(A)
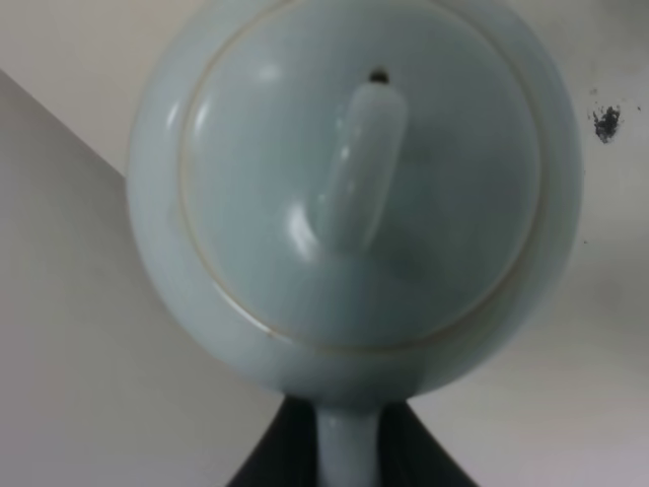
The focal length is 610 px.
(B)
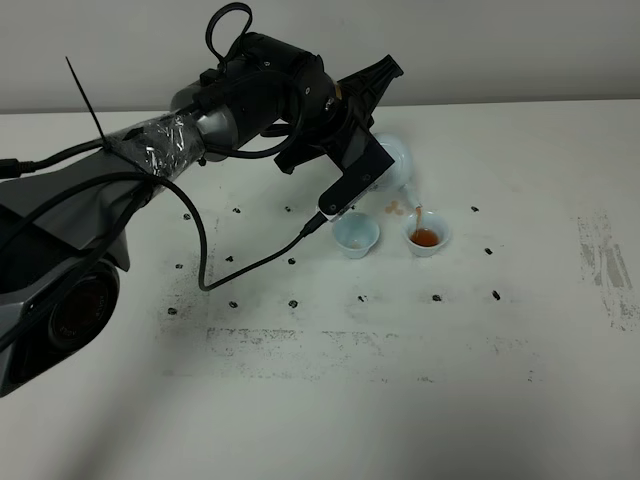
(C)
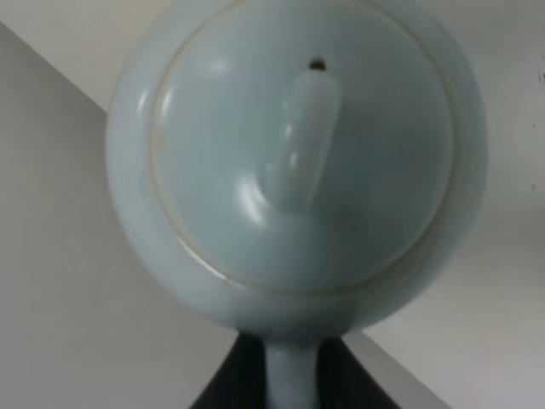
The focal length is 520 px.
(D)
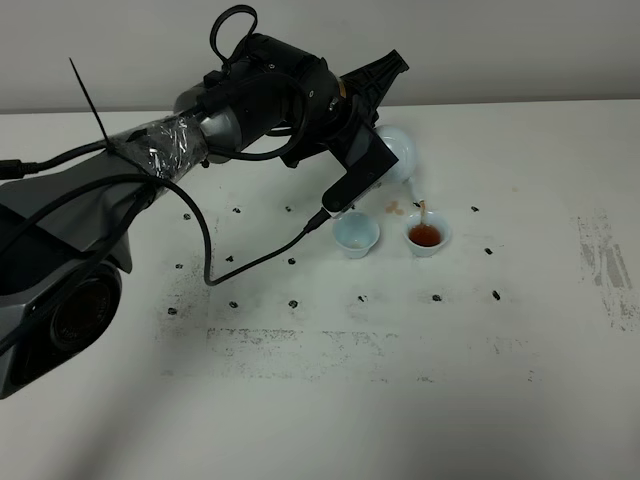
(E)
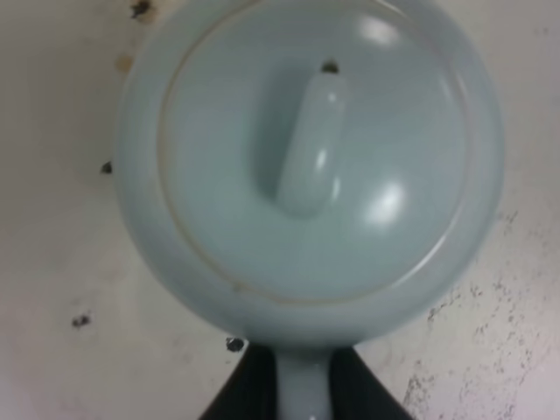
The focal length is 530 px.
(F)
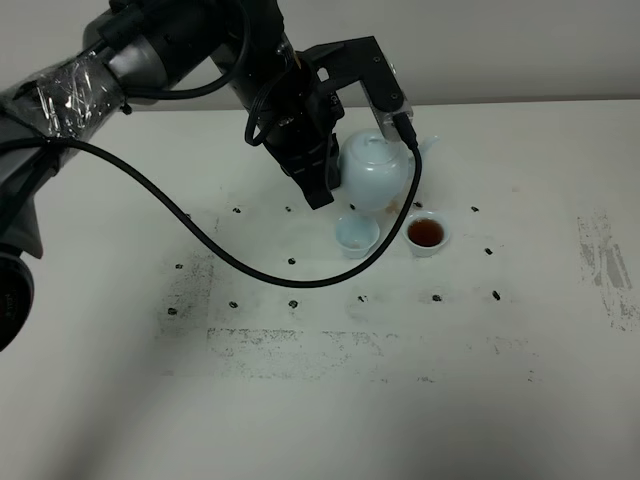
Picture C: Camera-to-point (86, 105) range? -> 37.4 centimeters.
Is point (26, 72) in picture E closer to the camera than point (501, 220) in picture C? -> No.
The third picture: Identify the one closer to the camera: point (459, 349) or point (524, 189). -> Point (524, 189).
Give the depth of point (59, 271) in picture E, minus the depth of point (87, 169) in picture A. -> -8.2 centimeters.
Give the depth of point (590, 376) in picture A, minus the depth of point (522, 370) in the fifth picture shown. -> -5.3 centimeters.
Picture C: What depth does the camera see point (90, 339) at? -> 31.3 centimeters.
